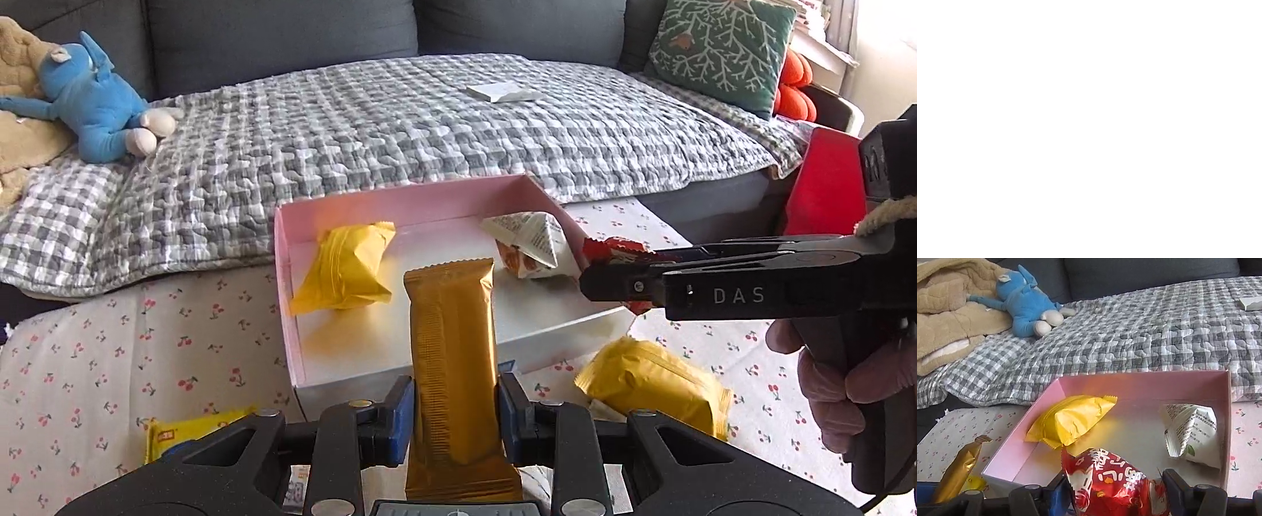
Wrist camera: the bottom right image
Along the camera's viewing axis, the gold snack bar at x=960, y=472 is 16.1 centimeters out.
